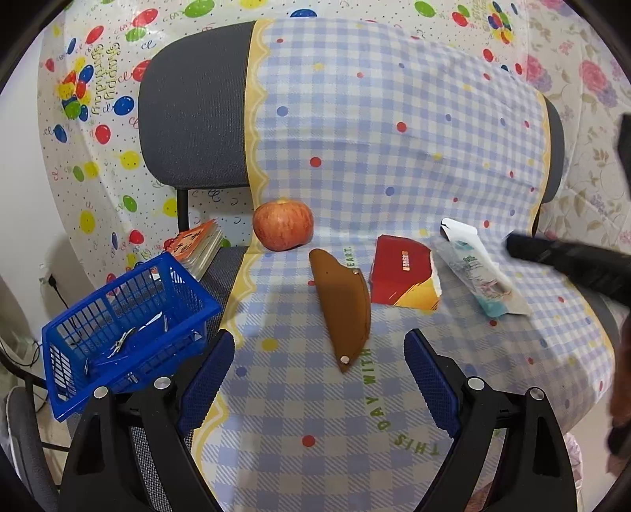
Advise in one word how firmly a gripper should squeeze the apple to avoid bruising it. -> Gently
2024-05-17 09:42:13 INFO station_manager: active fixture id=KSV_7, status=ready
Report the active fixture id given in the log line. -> KSV_7
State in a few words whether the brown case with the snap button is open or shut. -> It looks shut
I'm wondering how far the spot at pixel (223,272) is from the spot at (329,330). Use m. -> Around 0.160 meters, point to point.
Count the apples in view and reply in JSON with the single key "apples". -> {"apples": 1}
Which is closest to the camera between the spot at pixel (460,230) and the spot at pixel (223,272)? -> The spot at pixel (223,272) is nearer.
